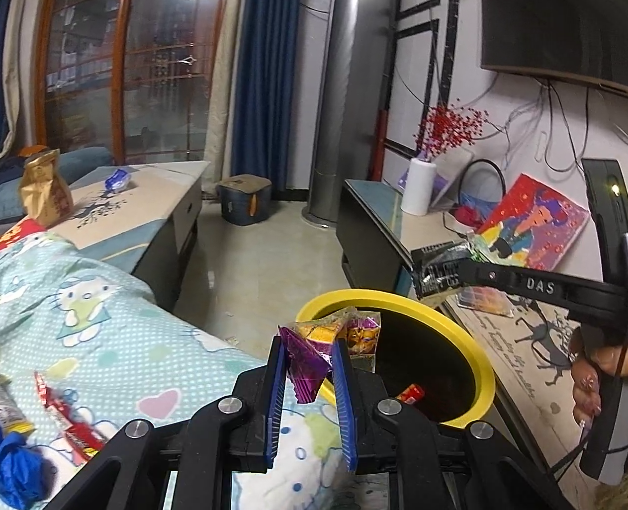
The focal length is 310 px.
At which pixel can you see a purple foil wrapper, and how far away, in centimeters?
(305, 361), 11.6 centimeters

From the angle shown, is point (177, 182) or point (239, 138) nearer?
point (177, 182)

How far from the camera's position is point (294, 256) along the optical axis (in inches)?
61.80

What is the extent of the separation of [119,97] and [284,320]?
2.08 metres

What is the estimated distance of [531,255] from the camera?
26.29 inches

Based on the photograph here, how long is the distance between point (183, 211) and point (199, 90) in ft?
4.57

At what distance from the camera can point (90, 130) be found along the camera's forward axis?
6.142ft

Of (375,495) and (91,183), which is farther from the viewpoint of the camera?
(91,183)

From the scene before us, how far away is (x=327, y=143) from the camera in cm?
173.1

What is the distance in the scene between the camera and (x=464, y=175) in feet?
3.48

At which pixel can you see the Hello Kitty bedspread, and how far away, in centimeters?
(112, 343), 24.0 centimeters

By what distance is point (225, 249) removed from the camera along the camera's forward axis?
1569 millimetres

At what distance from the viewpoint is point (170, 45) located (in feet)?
5.69

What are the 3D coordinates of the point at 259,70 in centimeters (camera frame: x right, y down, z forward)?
(-33.2, -116.1, 164.2)

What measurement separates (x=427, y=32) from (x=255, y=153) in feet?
4.28

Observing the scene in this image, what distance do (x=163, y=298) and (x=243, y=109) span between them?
1392 millimetres

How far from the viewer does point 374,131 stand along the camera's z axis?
178.1cm

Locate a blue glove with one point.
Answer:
[14,463]

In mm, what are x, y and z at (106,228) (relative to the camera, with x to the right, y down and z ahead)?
(-618, -87, 760)

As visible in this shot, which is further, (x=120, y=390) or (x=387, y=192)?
(x=387, y=192)

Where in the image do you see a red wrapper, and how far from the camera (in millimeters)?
(73,423), 146 millimeters
